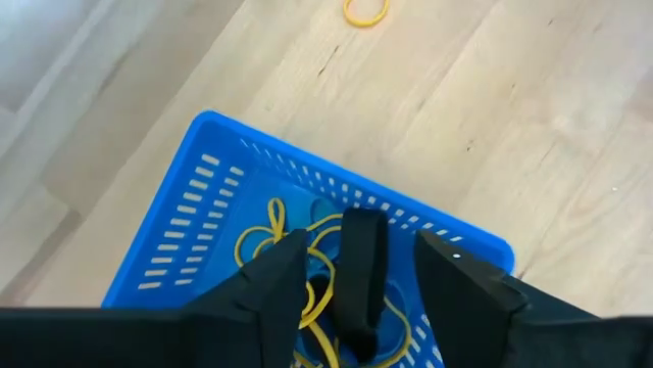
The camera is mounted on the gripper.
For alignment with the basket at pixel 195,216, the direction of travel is left.
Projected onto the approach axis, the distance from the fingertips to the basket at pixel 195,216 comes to 0.063 metres.
